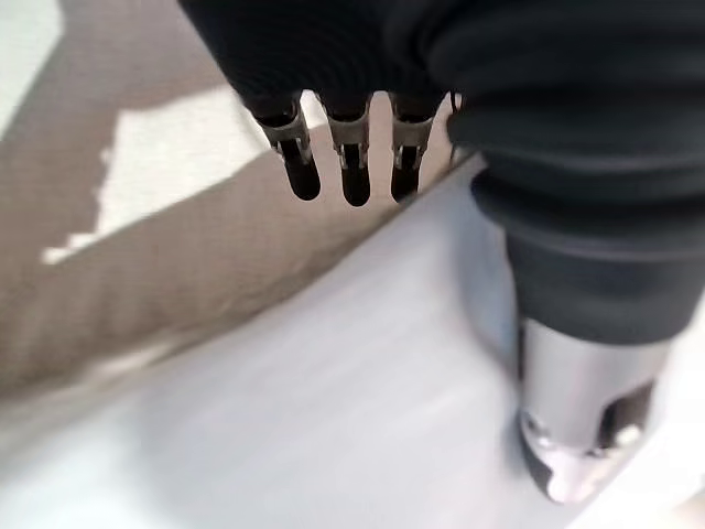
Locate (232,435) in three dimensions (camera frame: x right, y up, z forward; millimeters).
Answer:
(-56, -67, 154)

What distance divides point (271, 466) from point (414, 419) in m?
0.065

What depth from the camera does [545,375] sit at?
0.081 m

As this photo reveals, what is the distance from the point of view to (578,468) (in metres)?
0.091

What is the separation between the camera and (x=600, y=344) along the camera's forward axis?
2.74 inches

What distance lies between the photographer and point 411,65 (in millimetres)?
67

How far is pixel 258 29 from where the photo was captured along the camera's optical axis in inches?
2.61

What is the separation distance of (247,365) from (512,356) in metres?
0.114

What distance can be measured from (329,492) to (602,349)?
0.384 feet

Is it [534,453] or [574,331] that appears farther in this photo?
[534,453]

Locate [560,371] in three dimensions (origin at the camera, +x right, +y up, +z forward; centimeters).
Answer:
(4.5, -2.0, 7.7)

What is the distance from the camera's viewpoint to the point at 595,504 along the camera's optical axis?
0.154 meters

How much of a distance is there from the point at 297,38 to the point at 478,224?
0.090m

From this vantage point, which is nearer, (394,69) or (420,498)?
(394,69)

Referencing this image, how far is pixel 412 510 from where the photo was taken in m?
0.134

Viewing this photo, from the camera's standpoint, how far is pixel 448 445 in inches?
5.34

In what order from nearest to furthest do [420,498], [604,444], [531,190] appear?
[531,190] < [604,444] < [420,498]
